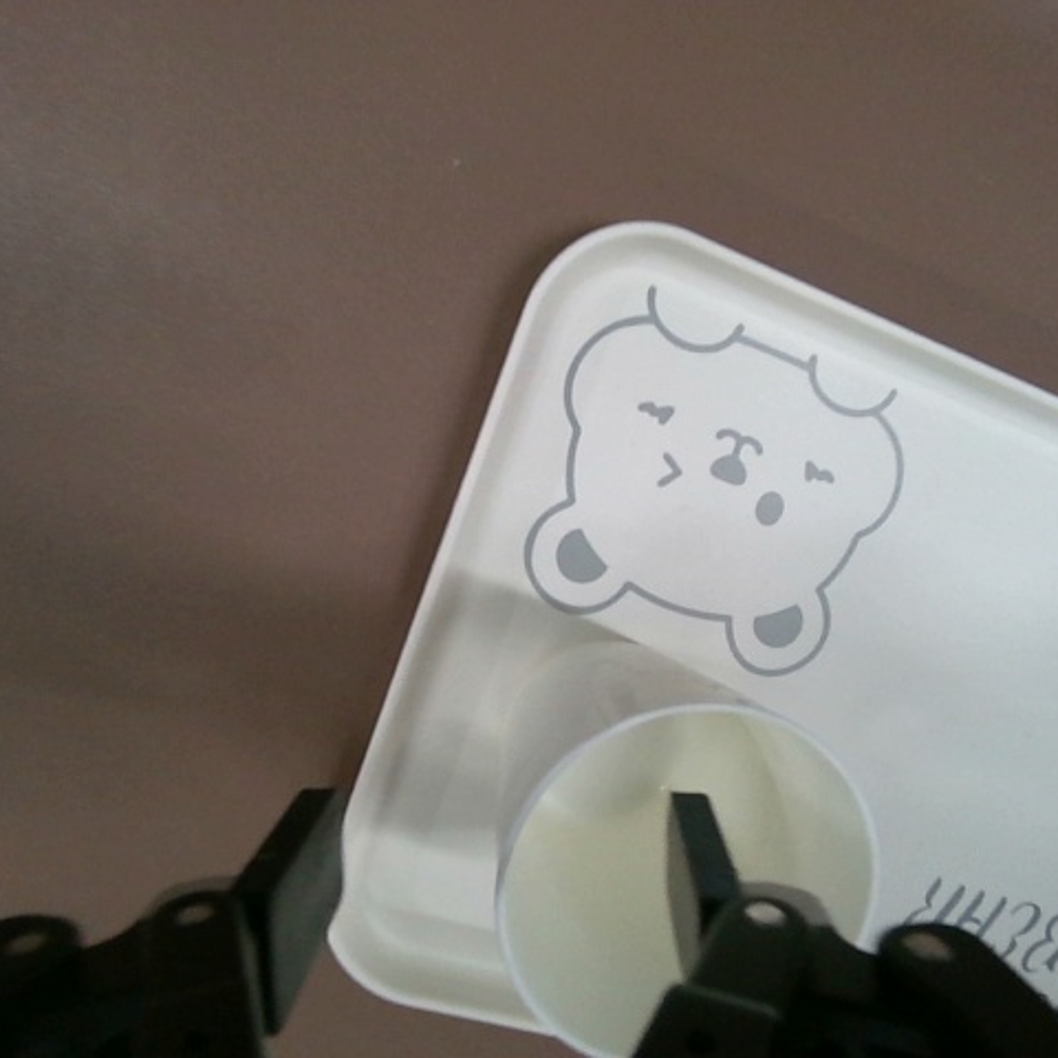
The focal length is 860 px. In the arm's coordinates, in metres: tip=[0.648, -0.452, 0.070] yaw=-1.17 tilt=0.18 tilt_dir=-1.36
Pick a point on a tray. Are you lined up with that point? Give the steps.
Tray: at (732, 472)
Spot straight below the gripper: (502, 861)
Offset right in the image ~ 0.074 m
Offset up in the image ~ 0.071 m
Image right, in the arm's axes = (cos(yaw), sin(yaw)) = (cos(-1.17), sin(-1.17)) = (0.390, -0.921)
Image up, in the arm's axes = (-sin(yaw), cos(yaw)) = (0.921, 0.390)
Move = offset right * image right + offset up * image up = 0.074 * (0.390, -0.921) + 0.071 * (0.921, 0.390) = (0.094, -0.040) m
Goal = tip + move = (0.648, -0.452) + (0.094, -0.040) = (0.742, -0.492) m
Distance to move = sqrt(0.094**2 + (-0.040)**2) = 0.102 m
Lined up (within 0.02 m)? 0.102 >= 0.02, so no
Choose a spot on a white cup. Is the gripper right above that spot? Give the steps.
White cup: at (616, 728)
Spot straight below the gripper: (502, 861)
Offset right in the image ~ 0.021 m
Offset up in the image ~ 0.028 m
Image right, in the arm's axes = (cos(yaw), sin(yaw)) = (cos(-1.17), sin(-1.17)) = (0.390, -0.921)
Image up, in the arm's axes = (-sin(yaw), cos(yaw)) = (0.921, 0.390)
Move = offset right * image right + offset up * image up = 0.021 * (0.390, -0.921) + 0.028 * (0.921, 0.390) = (0.034, -0.008) m
Goal = tip + move = (0.648, -0.452) + (0.034, -0.008) = (0.682, -0.460) m
Distance to move = sqrt(0.034**2 + (-0.008)**2) = 0.035 m
Lined up (within 0.02 m)? 0.035 >= 0.02, so no
